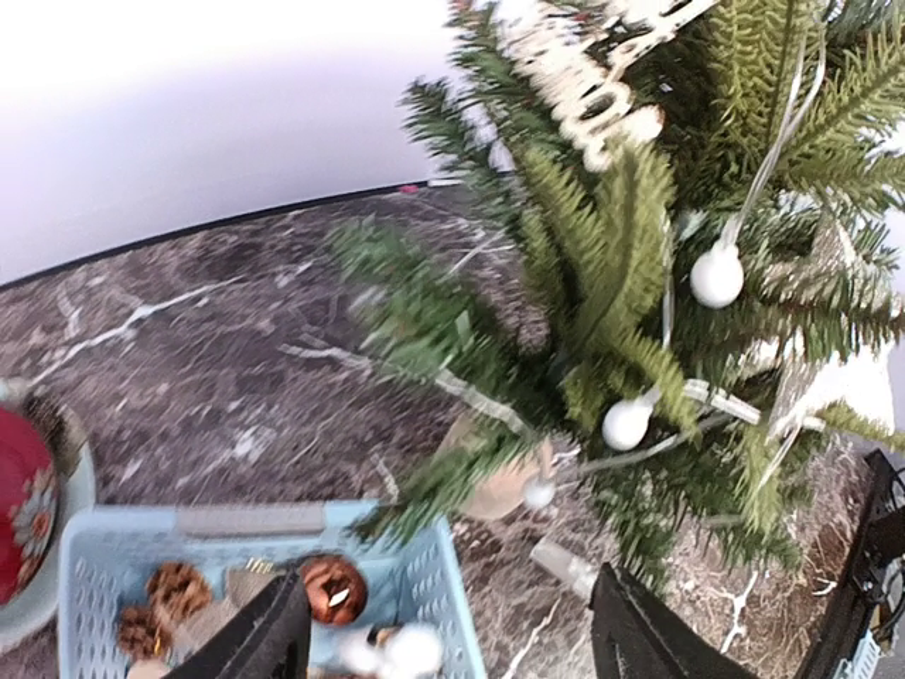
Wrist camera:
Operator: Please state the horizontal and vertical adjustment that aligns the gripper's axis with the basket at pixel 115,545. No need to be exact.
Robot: Left 18 centimeters, down 10 centimeters
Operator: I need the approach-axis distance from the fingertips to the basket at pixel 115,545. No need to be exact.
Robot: About 8 centimeters
